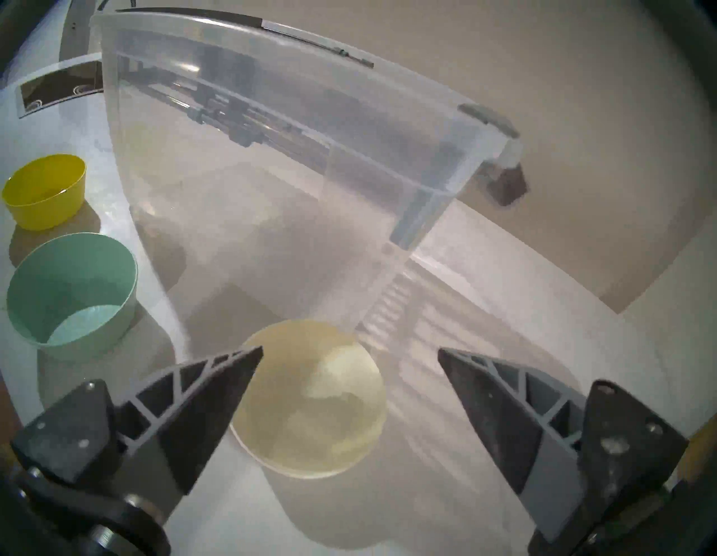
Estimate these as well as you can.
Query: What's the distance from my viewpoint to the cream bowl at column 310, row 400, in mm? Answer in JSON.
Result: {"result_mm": 231}
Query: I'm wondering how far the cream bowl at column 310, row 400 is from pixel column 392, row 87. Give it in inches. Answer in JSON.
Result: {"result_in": 9.1}
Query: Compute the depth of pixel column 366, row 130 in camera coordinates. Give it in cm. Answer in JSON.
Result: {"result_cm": 12.6}
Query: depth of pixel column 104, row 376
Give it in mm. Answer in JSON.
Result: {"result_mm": 182}
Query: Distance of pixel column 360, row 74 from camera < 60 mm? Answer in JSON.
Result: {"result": false}
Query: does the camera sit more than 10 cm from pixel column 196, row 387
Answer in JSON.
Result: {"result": false}
